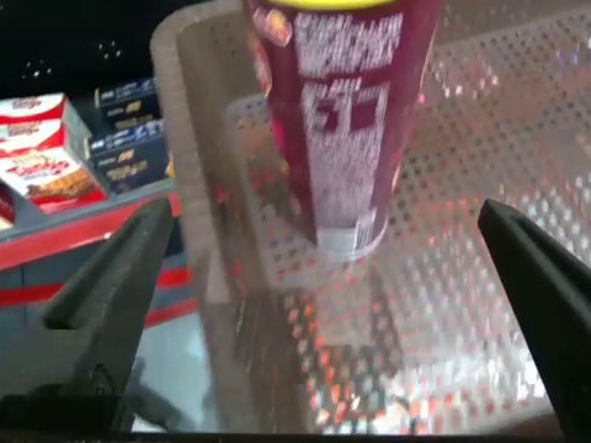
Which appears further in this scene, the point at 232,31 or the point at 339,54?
the point at 232,31

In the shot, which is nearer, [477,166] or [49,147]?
[477,166]

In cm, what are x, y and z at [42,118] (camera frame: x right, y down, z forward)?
(-32.6, -13.3, 51.6)

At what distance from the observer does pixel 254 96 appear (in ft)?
1.115

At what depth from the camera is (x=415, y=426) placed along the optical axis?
0.768 ft

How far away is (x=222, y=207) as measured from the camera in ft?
0.830

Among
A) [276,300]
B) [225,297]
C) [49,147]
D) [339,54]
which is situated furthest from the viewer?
[49,147]

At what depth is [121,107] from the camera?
575 mm

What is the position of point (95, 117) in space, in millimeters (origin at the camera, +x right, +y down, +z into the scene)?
(-290, -151, 582)

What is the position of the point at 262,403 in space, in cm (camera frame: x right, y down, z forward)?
(-1.6, 9.2, 20.3)

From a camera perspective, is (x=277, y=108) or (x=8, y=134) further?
(x=8, y=134)

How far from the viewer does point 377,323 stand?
26.2 centimetres

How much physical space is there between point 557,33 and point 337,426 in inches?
14.47

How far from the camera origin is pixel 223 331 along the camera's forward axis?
199 mm

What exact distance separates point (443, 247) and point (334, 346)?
0.102 meters

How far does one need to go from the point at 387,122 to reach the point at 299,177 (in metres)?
0.059

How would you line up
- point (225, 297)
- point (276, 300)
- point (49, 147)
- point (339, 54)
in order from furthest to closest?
point (49, 147) → point (276, 300) → point (225, 297) → point (339, 54)

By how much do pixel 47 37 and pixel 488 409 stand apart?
0.632 m

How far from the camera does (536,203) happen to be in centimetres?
28.5

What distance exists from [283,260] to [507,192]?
0.559ft

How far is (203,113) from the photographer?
284mm

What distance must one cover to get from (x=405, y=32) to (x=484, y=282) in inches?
7.92

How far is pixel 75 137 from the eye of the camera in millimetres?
539
